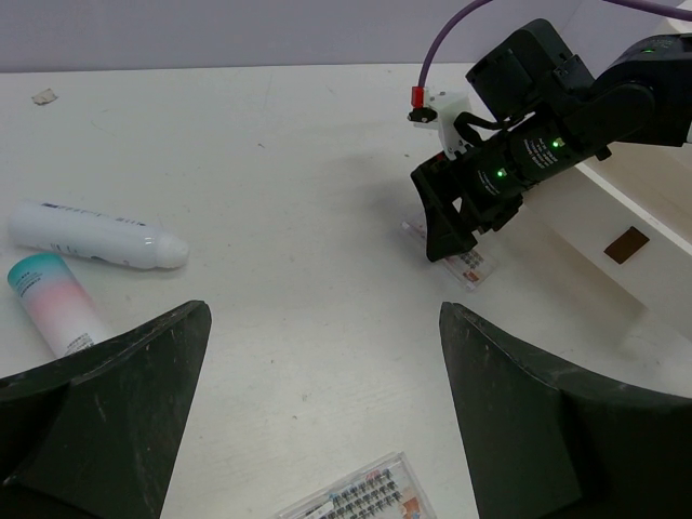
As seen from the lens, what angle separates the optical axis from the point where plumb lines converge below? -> 37°.
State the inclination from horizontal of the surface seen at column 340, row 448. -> 0°.
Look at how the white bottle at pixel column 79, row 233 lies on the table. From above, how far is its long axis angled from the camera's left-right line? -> 5°.
